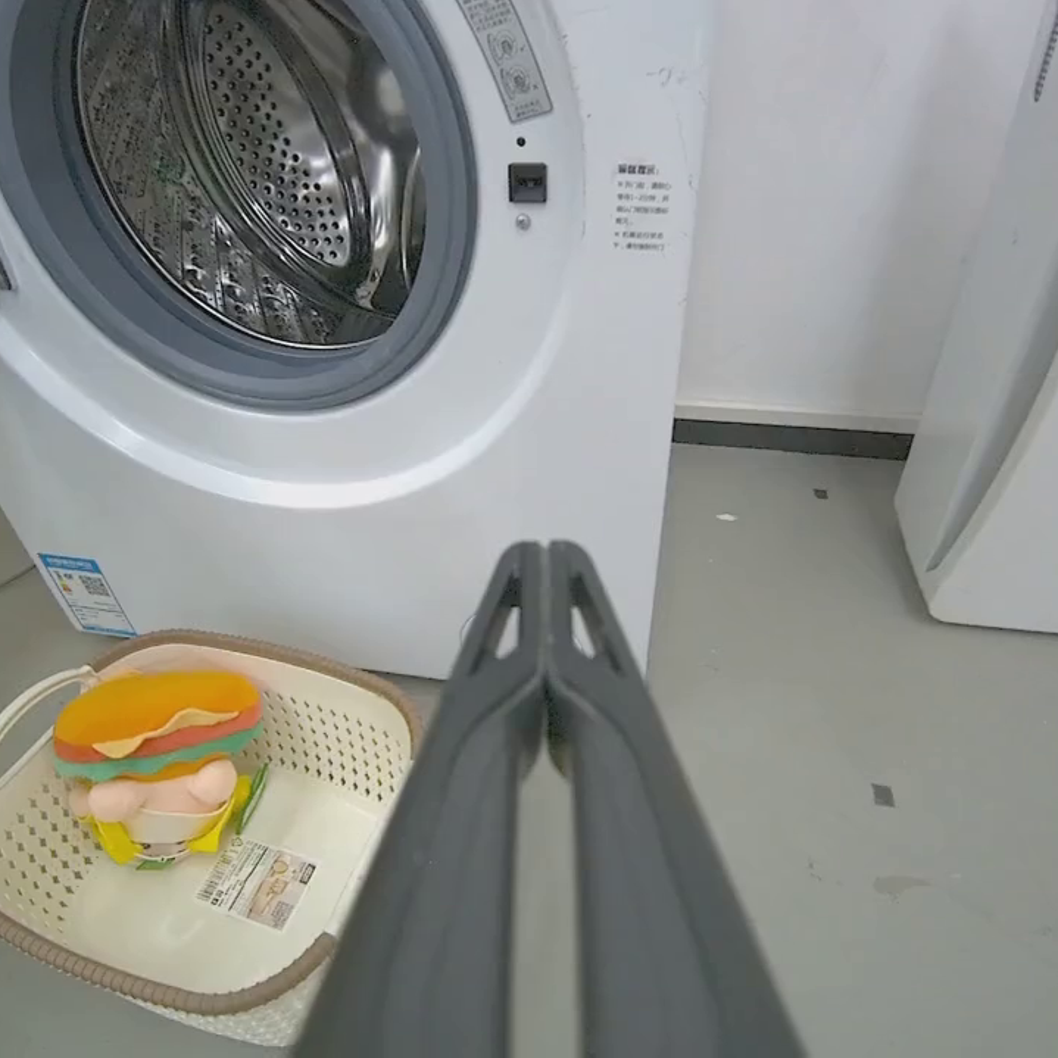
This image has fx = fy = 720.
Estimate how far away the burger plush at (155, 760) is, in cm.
57.6
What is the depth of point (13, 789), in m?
0.519
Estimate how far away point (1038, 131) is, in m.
0.579
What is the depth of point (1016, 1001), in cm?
49.7
